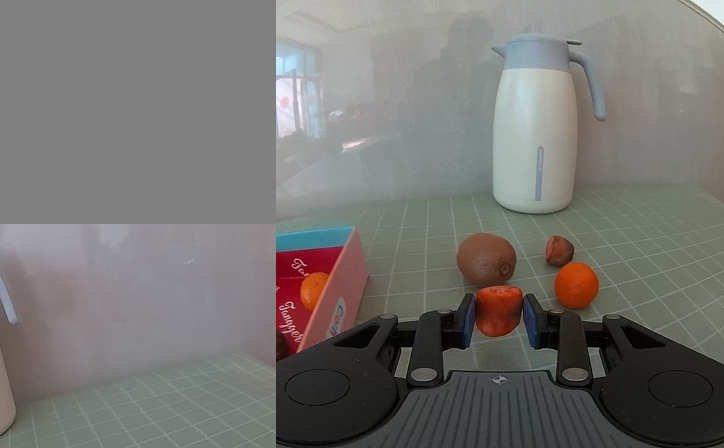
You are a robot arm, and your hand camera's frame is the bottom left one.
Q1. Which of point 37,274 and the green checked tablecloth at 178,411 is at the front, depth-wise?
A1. That would be the green checked tablecloth at 178,411.

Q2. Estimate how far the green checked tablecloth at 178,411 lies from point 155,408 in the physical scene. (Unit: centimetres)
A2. 3.4 centimeters

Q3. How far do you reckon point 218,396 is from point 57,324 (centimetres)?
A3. It's about 27.6 centimeters.

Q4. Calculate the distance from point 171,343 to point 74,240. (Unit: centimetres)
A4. I get 25.4 centimeters.

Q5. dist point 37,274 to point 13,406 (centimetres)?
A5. Just about 20.6 centimeters.

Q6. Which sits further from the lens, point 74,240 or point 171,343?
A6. Probably point 171,343.

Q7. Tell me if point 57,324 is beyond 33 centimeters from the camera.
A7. yes

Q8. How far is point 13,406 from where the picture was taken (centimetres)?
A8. Approximately 39.5 centimeters.

